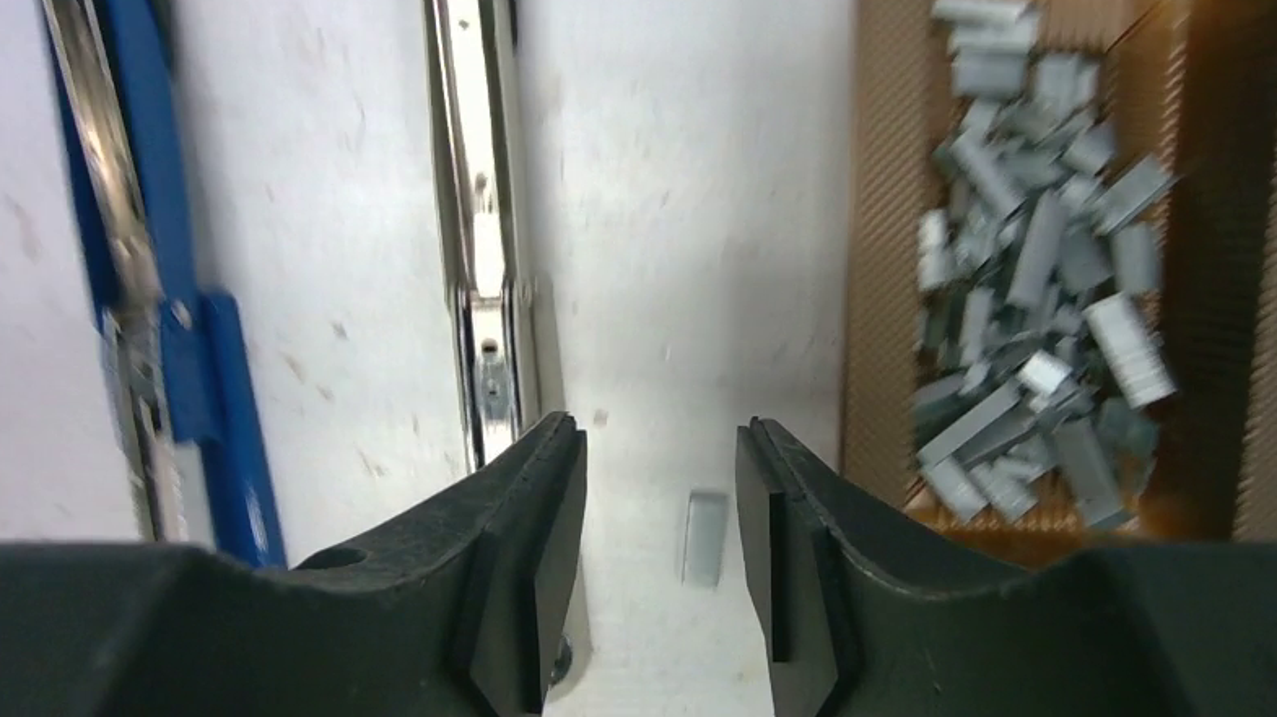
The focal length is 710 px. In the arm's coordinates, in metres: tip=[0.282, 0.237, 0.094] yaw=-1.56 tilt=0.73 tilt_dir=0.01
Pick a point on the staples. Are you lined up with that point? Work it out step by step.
Staples: at (1028, 308)
Where the gripper would land, going straight down: (663, 354)
Gap right in the picture ≈ 0.117 m
Gap up in the picture ≈ 0.018 m
Picture right, in the arm's axes = (cos(yaw), sin(yaw)) = (cos(-1.56), sin(-1.56)) = (0.011, -1.000)
Picture up, in the arm's axes = (-sin(yaw), cos(yaw)) = (1.000, 0.011)
Move = gap right × picture right + gap up × picture up = 0.117 × (0.011, -1.000) + 0.018 × (1.000, 0.011) = (0.019, -0.117) m
Goal = tip + move = (0.282, 0.237) + (0.019, -0.117) = (0.301, 0.120) m
Length of the move = √(0.019² + (-0.117)²) = 0.119 m
Lined up (within 0.02 m)? 0.119 ≥ 0.02, so no
